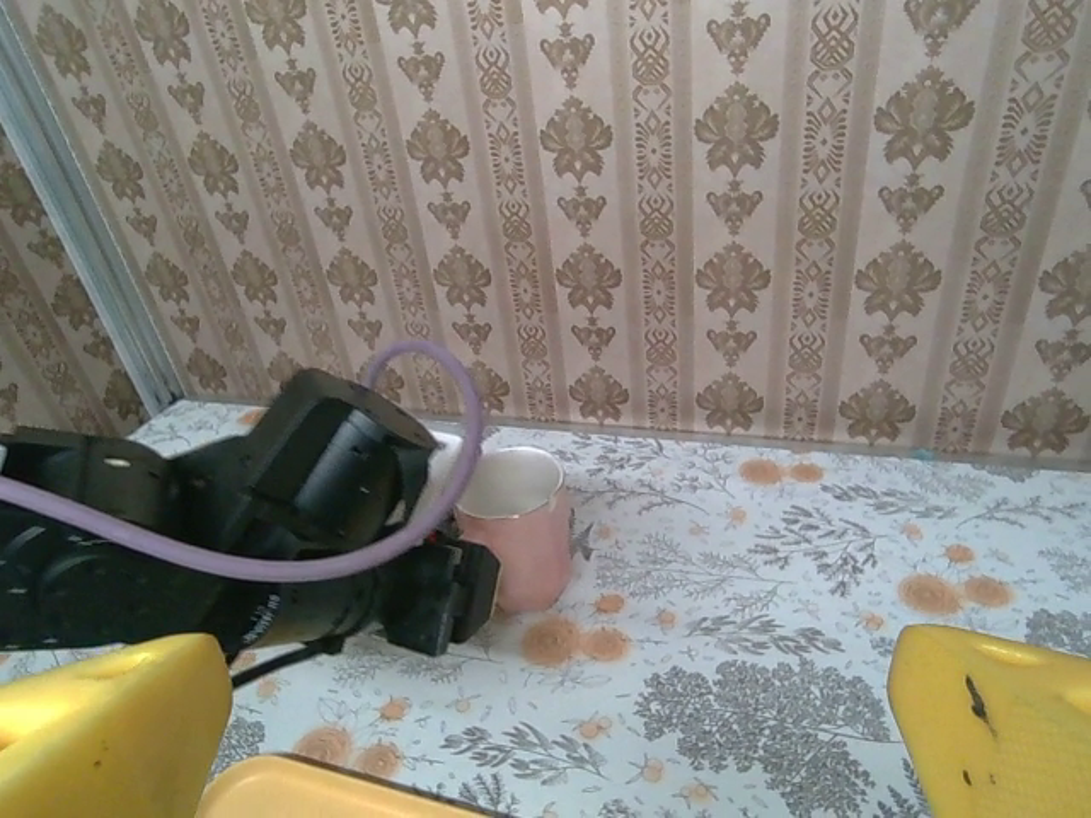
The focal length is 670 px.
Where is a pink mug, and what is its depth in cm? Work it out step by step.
Location: (508, 486)
Opposite edges: (513, 449), (513, 612)
Size in the image = 612 − 449 = 163 px
True size ≈ 12.6 cm
Distance = focal length × true size ÷ size in the image = 670 × 12.6 ÷ 163 = 51.8 cm
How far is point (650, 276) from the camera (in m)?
0.652
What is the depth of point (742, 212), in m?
0.593
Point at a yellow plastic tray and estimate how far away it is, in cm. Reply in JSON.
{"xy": [266, 784], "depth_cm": 41.6}
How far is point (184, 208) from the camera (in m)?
0.785
